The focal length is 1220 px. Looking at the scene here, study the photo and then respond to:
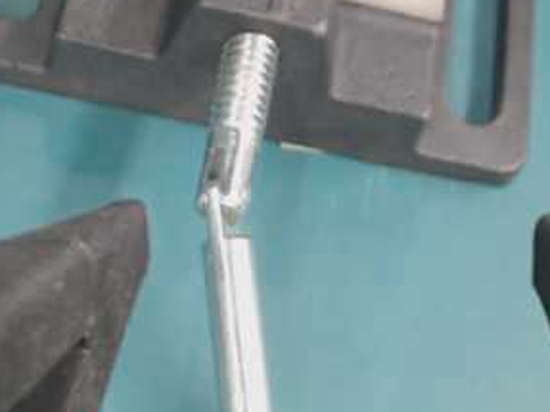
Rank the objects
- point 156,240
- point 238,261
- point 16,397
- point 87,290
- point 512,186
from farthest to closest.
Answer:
point 512,186 > point 156,240 > point 238,261 > point 87,290 > point 16,397

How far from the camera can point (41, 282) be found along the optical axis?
12.3cm

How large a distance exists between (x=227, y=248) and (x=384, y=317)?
59mm

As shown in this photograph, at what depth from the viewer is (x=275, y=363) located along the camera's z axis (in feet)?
0.97

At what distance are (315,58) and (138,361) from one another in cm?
8.3

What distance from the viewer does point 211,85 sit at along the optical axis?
304 millimetres

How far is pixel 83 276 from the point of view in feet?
0.45

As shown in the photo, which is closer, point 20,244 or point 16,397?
point 16,397

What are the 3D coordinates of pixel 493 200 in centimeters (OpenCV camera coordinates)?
(5.9, -0.2, 32.7)

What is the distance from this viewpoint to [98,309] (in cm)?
14.5

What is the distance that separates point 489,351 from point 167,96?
104 mm

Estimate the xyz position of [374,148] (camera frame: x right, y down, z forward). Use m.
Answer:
(0.026, -0.015, 0.319)

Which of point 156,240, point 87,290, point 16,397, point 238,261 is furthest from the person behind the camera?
point 156,240

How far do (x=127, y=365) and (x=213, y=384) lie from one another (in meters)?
0.02

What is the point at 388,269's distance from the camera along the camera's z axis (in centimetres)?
31.2

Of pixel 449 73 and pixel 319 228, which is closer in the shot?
pixel 319 228

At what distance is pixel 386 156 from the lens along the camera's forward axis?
32.2 centimetres

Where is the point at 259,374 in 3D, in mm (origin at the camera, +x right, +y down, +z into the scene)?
(-3, 37, 266)

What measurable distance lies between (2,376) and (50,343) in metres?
0.01

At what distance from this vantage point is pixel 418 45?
315 millimetres

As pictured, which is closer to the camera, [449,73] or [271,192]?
[271,192]

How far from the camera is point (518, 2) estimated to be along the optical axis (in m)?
0.35

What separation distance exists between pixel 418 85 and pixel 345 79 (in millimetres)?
19
